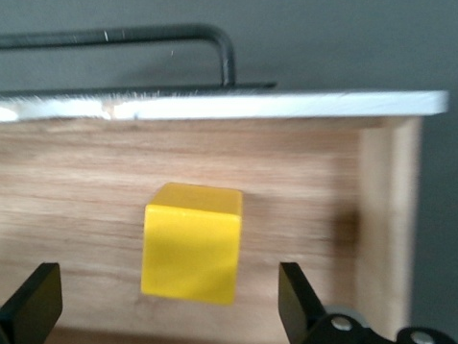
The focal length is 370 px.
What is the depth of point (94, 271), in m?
0.24
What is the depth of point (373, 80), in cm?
31.6
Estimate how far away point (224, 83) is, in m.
0.19
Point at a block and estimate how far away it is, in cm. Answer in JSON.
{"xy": [191, 222], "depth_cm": 17.1}
